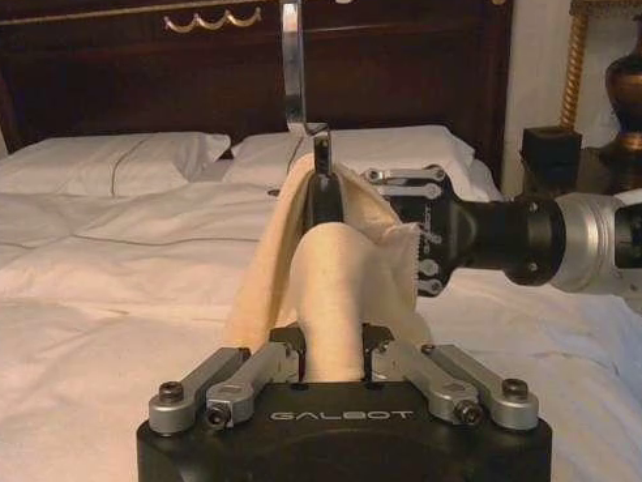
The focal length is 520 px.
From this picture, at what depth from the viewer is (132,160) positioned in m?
1.636

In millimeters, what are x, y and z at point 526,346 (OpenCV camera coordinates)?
(299, 153, 767)

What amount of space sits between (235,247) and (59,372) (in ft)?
1.240

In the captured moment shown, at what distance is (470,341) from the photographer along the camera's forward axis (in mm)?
788

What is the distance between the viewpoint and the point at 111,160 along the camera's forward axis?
5.418 feet

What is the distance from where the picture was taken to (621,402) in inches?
26.93

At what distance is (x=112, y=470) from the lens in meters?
0.627

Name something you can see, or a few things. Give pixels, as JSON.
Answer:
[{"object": "hanger", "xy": [316, 179]}]

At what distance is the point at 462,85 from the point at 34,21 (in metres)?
1.537

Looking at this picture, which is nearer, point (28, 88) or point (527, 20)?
point (527, 20)

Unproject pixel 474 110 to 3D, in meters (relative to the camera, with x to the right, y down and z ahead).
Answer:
(0.506, -0.433, 1.704)

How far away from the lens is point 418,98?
171.5 centimetres

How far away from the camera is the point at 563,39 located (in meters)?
1.611

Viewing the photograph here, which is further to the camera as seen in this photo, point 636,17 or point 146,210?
point 636,17

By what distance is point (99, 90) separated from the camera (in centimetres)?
188.1

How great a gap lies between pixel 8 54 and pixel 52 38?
0.693 ft

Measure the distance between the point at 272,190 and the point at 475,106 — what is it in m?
0.824
